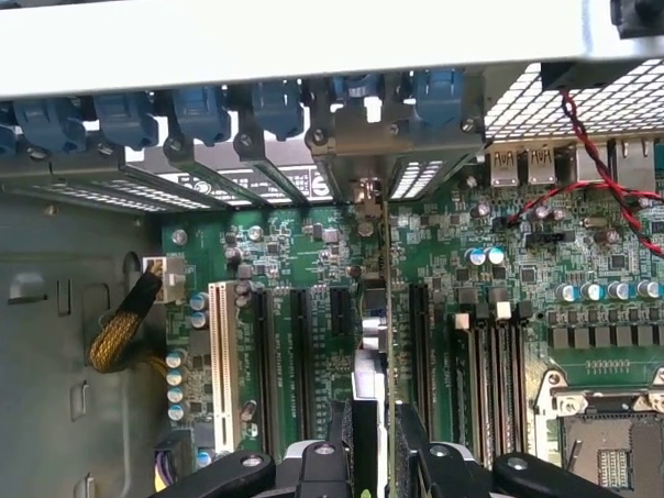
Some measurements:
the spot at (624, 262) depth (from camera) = 21.8 cm.
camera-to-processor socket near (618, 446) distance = 21.5 cm.
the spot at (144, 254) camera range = 23.1 cm.
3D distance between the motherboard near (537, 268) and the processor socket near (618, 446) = 9.9 cm.
